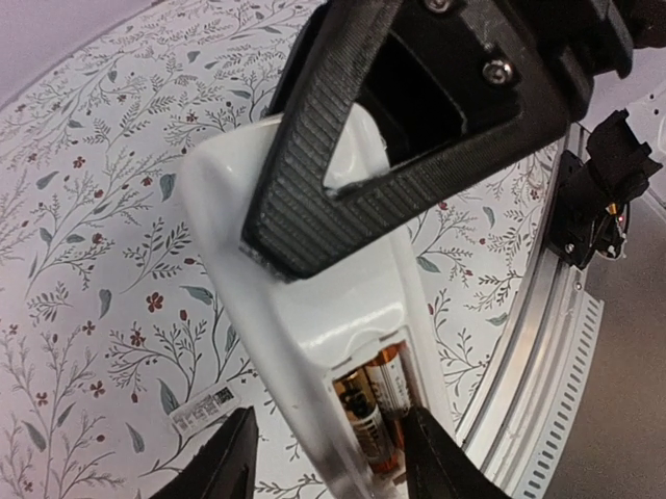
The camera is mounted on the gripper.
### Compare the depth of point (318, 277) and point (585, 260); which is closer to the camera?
point (318, 277)

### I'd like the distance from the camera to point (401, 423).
92 mm

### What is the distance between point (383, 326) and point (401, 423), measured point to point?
35 mm

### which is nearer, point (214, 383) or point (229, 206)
point (229, 206)

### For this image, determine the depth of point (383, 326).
81 mm

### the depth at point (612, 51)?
62 mm

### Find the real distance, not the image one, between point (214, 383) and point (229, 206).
237 mm

